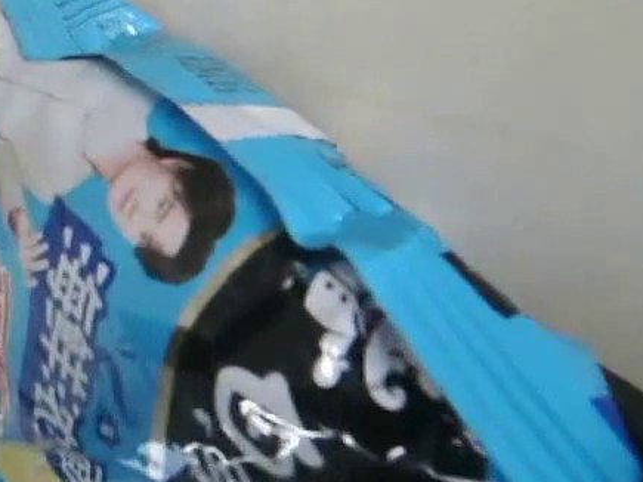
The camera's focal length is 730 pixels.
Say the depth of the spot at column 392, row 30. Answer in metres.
0.115 m
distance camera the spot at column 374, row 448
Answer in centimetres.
9.6 cm
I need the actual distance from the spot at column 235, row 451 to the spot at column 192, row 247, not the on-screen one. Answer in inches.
1.2 in
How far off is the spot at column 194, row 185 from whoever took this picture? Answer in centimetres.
10.4 cm
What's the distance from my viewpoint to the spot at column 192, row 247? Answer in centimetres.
10.4 cm
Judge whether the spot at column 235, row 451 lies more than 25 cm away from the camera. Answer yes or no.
No
